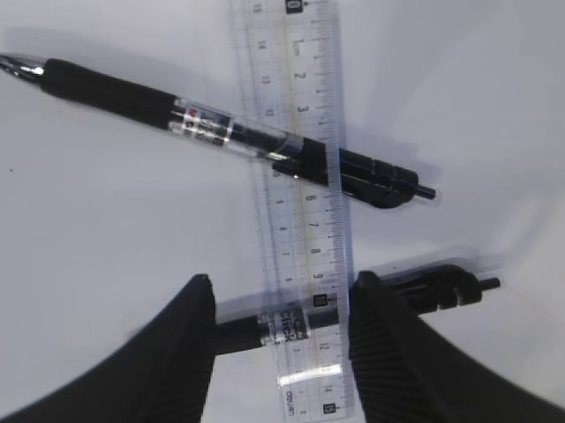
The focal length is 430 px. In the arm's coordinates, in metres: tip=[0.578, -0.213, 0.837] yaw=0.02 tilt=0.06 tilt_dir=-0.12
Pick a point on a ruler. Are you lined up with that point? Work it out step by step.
Ruler: at (301, 203)
Spot straight below the gripper: (271, 218)
Gap right in the image ~ 0.011 m
Gap up in the image ~ 0.006 m
Image right, in the arm's axes = (cos(yaw), sin(yaw)) = (cos(0.02), sin(0.02)) = (1.000, 0.020)
Image up, in the arm's axes = (-sin(yaw), cos(yaw)) = (-0.020, 1.000)
Move = gap right * image right + gap up * image up = 0.011 * (1.000, 0.020) + 0.006 * (-0.020, 1.000) = (0.011, 0.006) m
Target = tip + move = (0.578, -0.213) + (0.011, 0.006) = (0.589, -0.207) m
Distance to move = sqrt(0.011**2 + 0.006**2) = 0.013 m
Lined up (within 0.02 m)? 0.013 < 0.02, so yes
